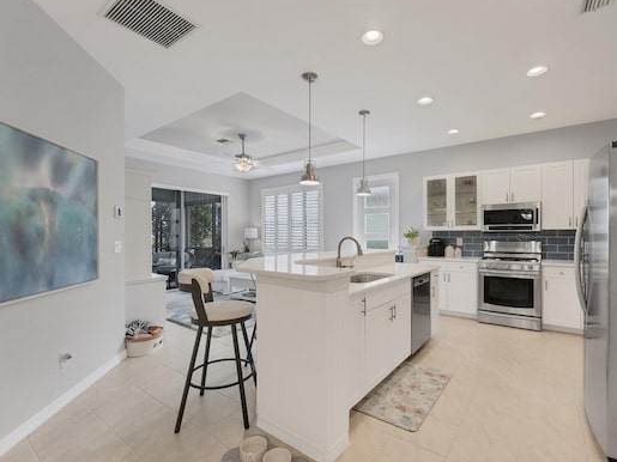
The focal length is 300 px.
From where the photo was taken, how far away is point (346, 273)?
167 cm

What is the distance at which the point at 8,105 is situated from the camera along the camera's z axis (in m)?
2.01

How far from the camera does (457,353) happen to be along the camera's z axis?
9.97 ft

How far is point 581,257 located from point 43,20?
4.07 metres

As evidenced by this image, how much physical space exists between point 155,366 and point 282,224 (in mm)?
5049

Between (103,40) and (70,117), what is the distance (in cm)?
66

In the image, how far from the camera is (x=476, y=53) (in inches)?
95.5

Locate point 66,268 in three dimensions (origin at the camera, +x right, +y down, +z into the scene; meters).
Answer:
(-1.81, 0.29, 2.44)

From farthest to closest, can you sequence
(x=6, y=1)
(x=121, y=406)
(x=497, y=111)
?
(x=497, y=111) → (x=121, y=406) → (x=6, y=1)

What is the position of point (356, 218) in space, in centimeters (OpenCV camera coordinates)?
(107, -25, 628)

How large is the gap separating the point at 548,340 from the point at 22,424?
16.0 ft

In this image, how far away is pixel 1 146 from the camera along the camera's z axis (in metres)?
1.93

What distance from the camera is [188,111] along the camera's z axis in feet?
12.6

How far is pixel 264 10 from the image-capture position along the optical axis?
210 centimetres

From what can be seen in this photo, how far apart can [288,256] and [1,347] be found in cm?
185

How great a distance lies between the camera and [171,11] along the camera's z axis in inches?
85.3

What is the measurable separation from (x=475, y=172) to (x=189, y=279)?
14.1 feet

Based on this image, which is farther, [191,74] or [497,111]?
[497,111]

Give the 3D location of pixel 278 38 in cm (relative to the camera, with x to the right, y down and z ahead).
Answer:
(-21, -147, 238)

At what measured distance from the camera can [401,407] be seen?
6.99 feet

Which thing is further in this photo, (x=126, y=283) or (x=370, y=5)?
(x=126, y=283)

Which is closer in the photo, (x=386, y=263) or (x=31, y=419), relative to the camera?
(x=31, y=419)

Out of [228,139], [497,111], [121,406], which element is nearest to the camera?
[121,406]
